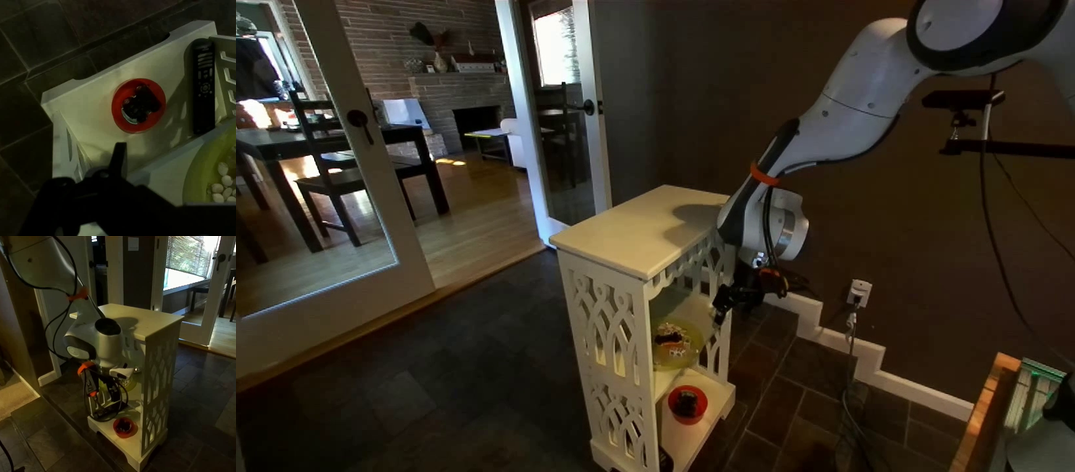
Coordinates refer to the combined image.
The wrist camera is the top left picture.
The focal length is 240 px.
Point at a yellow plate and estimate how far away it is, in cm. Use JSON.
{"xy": [211, 161], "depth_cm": 25.0}
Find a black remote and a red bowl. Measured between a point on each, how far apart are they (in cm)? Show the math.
Black remote: at (204, 88), depth ≈ 55.1 cm
Red bowl: at (151, 121), depth ≈ 51.9 cm
Offset across the image ≈ 14.4 cm
Depth offset = 55.1 - 51.9 = 3.2 cm
Total distance = √(offset across the image² + depth offset²) = √(14.4² + 3.2²) = 14.8 cm
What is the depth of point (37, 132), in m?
0.616
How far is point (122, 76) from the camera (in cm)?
50.3
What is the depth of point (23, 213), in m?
0.701
